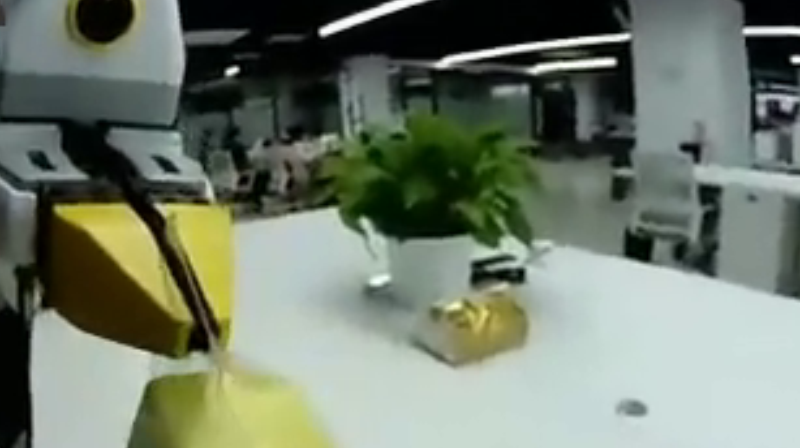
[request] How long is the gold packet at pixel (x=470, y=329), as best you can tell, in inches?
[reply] 6.0
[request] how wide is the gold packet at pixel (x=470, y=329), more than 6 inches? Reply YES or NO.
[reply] NO
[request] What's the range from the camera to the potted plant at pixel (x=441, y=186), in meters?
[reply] 0.813
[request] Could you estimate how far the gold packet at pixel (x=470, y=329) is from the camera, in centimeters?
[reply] 69.9
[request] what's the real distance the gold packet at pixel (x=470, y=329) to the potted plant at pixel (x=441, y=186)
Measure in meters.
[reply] 0.237
